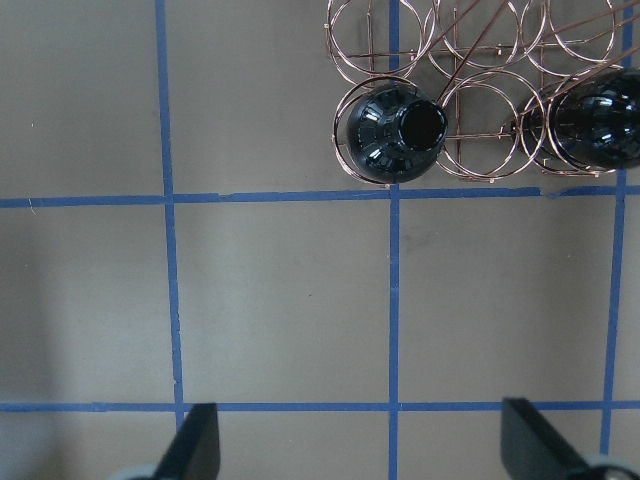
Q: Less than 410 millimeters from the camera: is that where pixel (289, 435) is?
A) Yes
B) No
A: B
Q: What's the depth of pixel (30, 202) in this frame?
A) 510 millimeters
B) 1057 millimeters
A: A
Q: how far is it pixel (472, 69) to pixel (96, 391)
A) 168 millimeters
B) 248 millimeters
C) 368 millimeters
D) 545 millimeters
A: D
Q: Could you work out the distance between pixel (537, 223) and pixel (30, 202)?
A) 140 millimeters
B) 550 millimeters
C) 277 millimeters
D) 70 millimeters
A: B
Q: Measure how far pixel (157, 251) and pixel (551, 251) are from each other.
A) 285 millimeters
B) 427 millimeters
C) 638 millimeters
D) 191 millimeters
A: B
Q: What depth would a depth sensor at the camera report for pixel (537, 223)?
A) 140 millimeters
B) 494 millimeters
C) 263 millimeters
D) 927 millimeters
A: B
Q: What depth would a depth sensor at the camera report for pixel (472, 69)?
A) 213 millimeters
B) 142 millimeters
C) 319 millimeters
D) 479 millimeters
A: D
